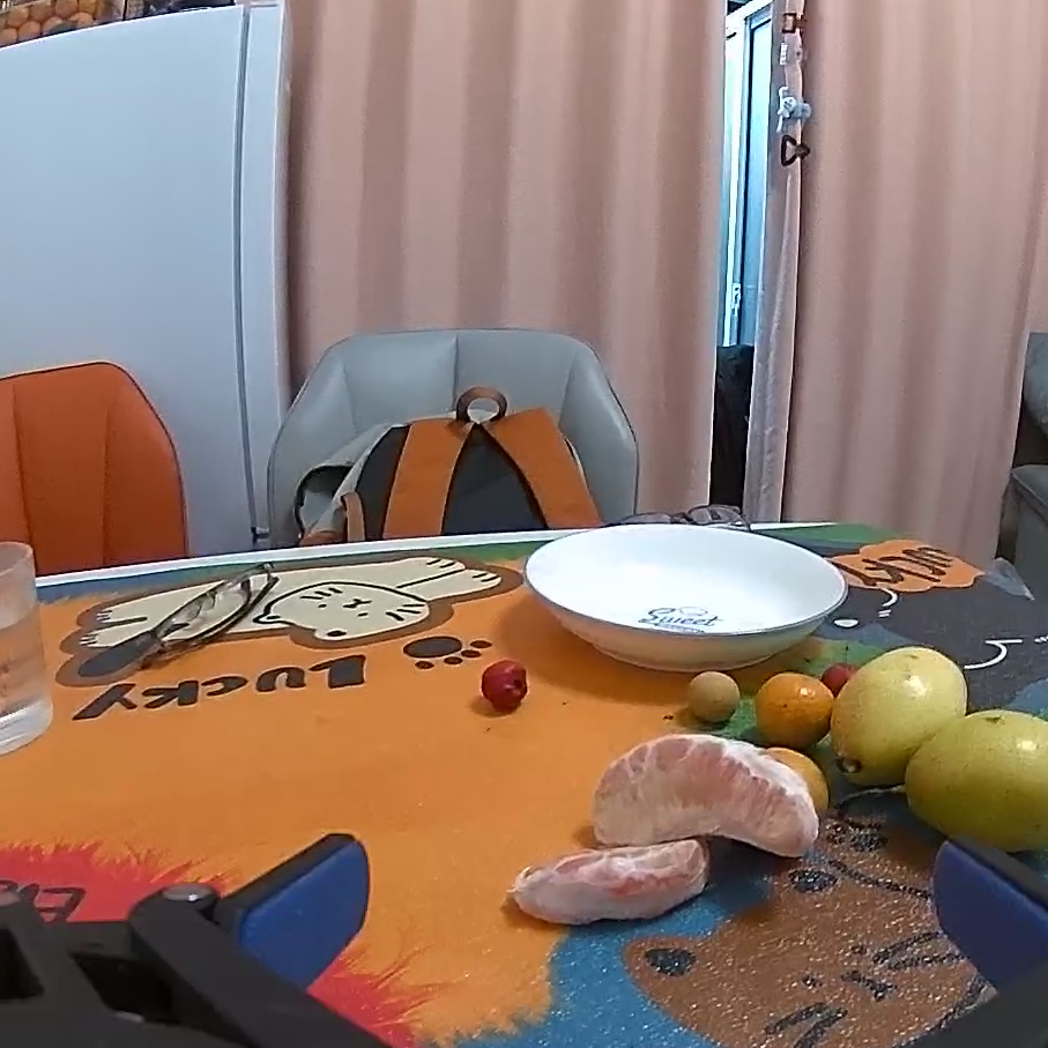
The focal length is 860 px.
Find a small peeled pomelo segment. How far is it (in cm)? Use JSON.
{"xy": [679, 786], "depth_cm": 32.6}
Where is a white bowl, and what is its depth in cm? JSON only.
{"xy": [686, 599], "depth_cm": 58.5}
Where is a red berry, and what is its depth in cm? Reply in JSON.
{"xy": [506, 682], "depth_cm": 44.0}
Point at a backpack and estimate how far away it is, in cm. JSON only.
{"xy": [488, 468], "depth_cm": 97.9}
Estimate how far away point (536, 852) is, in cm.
33.7
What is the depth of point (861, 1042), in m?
0.250
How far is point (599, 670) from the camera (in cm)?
49.9
